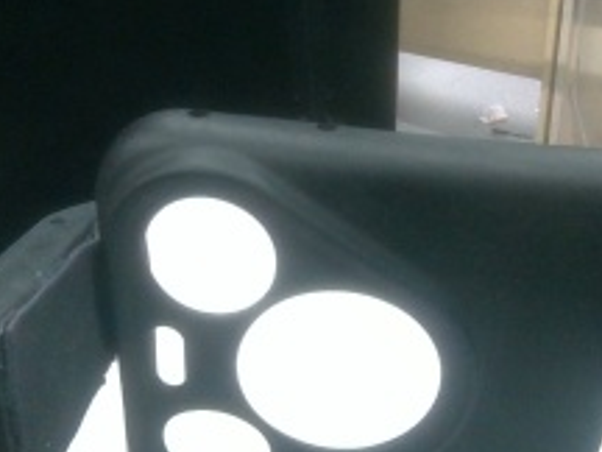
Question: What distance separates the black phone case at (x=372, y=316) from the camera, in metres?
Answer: 0.083 m.

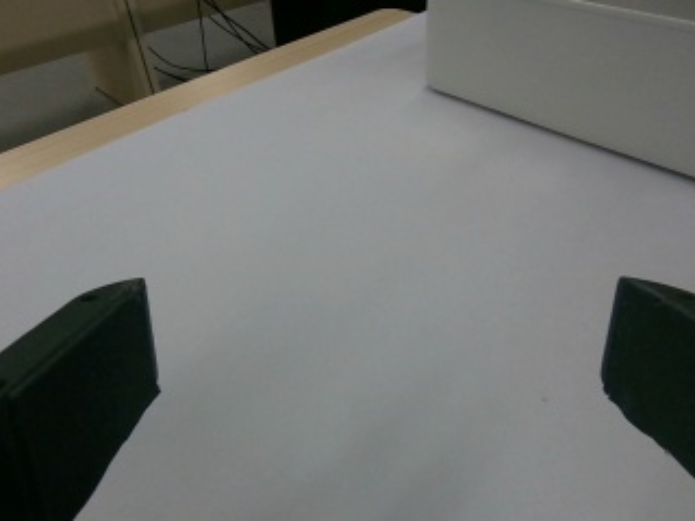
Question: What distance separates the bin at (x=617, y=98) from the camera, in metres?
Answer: 0.324 m.

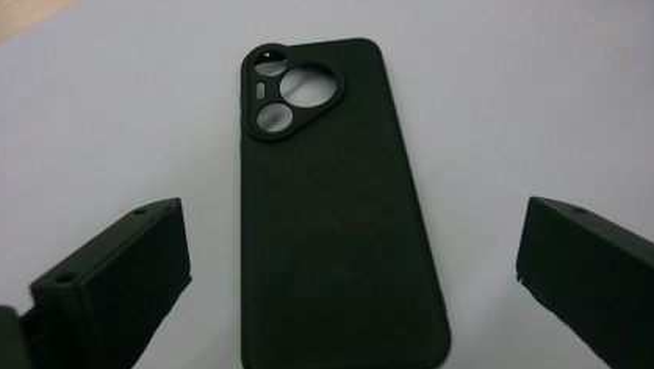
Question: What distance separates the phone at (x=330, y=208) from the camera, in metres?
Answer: 0.152 m.

